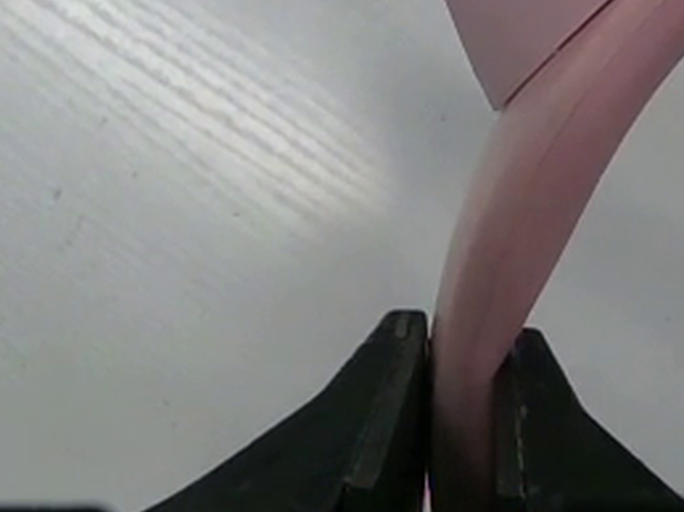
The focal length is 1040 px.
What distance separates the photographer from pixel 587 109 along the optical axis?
11.2 centimetres

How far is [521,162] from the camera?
0.381 feet

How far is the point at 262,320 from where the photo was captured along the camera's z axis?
0.36 metres

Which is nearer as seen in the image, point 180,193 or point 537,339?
point 537,339

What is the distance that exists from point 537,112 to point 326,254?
248 millimetres

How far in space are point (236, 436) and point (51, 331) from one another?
0.07 meters

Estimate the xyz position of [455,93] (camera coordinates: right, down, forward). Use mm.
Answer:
(40, -57, 361)

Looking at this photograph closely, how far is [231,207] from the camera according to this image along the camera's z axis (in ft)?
1.19

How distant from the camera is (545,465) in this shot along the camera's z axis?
89mm

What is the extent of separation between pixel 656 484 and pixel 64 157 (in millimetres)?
306

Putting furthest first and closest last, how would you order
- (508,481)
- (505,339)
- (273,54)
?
(273,54) > (505,339) > (508,481)

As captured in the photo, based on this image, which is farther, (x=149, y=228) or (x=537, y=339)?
(x=149, y=228)

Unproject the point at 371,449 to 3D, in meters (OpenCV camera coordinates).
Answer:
(0.003, 0.018, 0.096)

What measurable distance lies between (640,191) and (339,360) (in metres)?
0.12

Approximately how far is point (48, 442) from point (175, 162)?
102 millimetres

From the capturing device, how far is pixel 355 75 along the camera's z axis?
0.36 m

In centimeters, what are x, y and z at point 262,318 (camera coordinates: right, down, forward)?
(-2.6, 2.1, 36.2)

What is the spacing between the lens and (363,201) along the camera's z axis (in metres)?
0.36

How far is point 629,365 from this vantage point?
1.189ft

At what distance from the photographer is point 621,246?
1.187 feet

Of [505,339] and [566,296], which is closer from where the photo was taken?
[505,339]

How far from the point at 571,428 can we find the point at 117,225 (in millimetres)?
282

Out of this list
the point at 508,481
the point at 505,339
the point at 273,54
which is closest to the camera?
the point at 508,481
